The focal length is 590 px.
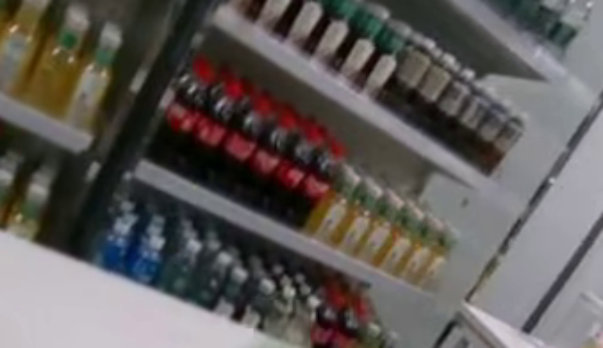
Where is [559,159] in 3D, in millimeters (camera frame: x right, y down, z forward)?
(659, -35, 1489)

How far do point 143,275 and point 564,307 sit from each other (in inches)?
83.06

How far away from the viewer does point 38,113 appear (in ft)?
3.814

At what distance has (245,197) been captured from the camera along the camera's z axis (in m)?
1.391

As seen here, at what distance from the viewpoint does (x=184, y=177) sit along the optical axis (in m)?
1.302

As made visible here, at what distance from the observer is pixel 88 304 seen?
0.509m

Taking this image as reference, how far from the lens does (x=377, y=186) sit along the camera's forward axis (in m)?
1.486

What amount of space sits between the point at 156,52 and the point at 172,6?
0.089 m

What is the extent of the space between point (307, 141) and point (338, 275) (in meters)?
0.490

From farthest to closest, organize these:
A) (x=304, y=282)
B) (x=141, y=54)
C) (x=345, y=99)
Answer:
(x=304, y=282)
(x=345, y=99)
(x=141, y=54)

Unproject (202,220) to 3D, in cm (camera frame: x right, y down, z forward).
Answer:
(-26.3, 12.6, 156.3)

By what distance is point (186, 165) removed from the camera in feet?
4.347

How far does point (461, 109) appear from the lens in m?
1.519

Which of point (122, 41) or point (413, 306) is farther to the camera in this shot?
point (413, 306)

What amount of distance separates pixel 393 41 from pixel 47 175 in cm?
84.3

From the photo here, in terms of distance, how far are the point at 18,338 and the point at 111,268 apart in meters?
0.905

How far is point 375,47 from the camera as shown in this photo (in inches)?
55.30

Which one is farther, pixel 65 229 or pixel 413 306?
pixel 413 306

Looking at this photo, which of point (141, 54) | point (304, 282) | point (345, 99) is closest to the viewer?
point (141, 54)

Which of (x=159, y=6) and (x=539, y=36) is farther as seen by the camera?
(x=539, y=36)

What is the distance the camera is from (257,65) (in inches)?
61.76

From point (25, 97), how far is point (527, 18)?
47.06 inches

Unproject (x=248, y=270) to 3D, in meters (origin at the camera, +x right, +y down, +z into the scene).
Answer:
(-0.136, 0.251, 1.507)
